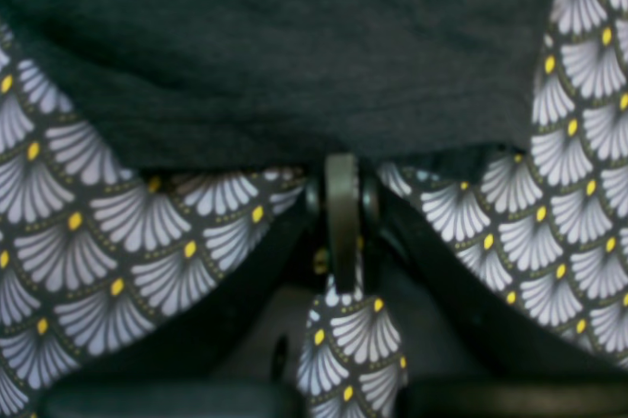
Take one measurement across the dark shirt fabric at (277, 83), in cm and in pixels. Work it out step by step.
Physical size ≈ 17.1 cm
Edges: (56, 83), (531, 83)
Size in the image = 531 - 56 = 475 px
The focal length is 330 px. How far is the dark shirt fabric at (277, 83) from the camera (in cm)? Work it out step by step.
Depth = focal length × physical size / size in the image = 330 × 17.1 / 475 = 11.9 cm
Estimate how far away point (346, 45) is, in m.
0.12
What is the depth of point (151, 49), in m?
0.11
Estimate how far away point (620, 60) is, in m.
0.14
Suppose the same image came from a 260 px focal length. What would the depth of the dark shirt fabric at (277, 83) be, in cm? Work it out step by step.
Depth = focal length × physical size / size in the image = 260 × 17.1 / 475 = 9.4 cm
